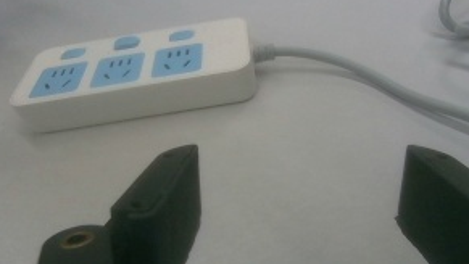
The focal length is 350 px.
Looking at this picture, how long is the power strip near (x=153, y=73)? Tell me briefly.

A ruler laid along the power strip near (x=153, y=73) would read about 6.5 inches.

